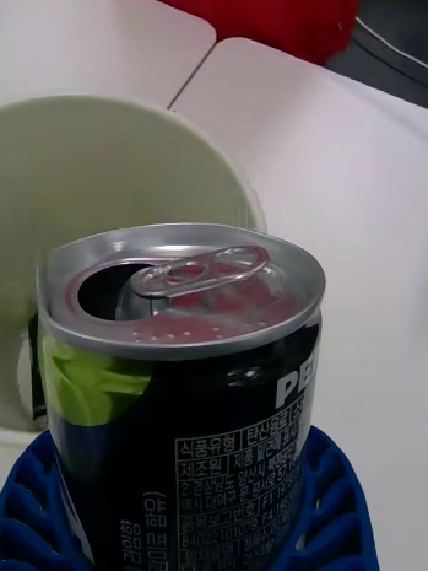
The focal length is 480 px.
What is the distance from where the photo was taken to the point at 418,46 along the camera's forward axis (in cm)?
189.9

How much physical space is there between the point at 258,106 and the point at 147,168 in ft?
1.13

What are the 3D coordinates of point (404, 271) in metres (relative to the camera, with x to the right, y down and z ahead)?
(0.202, -0.015, 0.524)

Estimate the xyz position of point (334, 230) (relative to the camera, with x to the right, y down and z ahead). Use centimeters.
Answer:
(13.2, -6.1, 53.8)

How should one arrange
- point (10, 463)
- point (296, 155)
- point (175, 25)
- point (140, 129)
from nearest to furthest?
1. point (140, 129)
2. point (10, 463)
3. point (296, 155)
4. point (175, 25)

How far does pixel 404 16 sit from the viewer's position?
197.2cm

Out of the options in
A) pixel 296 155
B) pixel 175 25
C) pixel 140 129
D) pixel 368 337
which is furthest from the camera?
pixel 175 25

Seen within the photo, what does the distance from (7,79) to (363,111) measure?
0.46 meters

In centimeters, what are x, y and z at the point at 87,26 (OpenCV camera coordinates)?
(-17.3, -35.6, 63.9)

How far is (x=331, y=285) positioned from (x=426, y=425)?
0.16 meters

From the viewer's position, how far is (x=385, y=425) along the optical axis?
17.71 inches

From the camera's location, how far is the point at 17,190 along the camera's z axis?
32.3 cm

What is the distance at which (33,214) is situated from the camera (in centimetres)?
34.5

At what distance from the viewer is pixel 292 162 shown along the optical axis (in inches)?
22.61

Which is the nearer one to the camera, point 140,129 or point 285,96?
point 140,129

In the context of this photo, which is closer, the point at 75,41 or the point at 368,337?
the point at 368,337

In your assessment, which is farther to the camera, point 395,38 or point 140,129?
point 395,38

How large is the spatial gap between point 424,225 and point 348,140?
5.50 inches

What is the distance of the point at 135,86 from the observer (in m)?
0.60

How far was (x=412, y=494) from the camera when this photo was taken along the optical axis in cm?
42.7

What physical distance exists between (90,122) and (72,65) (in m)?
0.37

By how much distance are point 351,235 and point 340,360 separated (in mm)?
146

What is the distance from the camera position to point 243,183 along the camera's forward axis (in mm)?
264
